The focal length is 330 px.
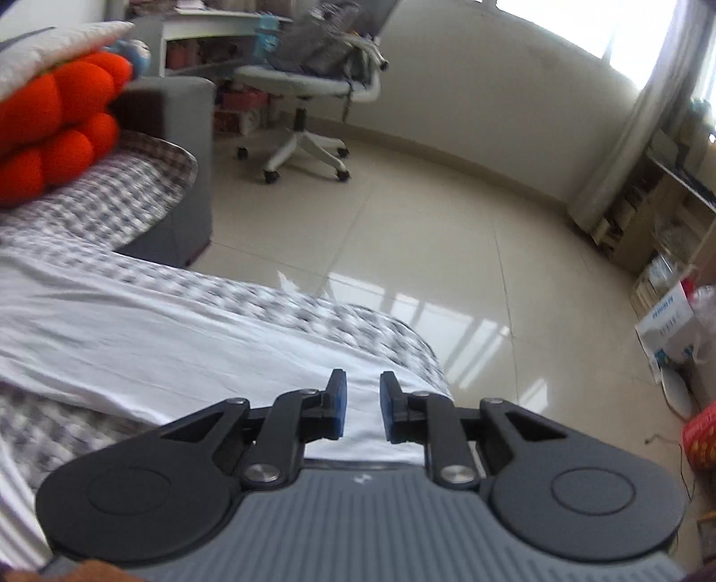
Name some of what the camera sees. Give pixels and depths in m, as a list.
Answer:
- blanket (112, 201): 0.450 m
- white office chair (309, 90): 1.069 m
- tiled floor (447, 246): 1.232 m

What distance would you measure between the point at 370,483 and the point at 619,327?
1577mm

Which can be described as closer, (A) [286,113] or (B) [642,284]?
(B) [642,284]

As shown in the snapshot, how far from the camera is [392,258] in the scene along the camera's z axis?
1.102 meters

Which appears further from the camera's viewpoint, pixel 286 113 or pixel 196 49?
pixel 286 113

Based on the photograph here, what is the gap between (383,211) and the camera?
4.304ft

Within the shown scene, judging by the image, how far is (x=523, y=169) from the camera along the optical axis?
1787mm

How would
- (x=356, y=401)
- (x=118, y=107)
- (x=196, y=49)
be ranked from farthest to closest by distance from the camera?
(x=196, y=49) > (x=118, y=107) > (x=356, y=401)

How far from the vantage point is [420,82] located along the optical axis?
162.8cm

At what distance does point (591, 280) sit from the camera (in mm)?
1351

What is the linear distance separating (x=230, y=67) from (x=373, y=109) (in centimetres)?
90.0

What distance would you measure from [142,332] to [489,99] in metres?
2.020

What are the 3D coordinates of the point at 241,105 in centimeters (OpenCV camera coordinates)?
(-67.3, -109.2, 159.4)

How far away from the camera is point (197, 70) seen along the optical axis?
1.324 meters

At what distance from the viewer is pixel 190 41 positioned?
3.664 feet

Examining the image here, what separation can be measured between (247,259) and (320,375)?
2.546 ft

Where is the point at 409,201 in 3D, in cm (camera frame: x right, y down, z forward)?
(22.2, -42.4, 142.6)

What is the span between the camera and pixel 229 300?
29.5cm
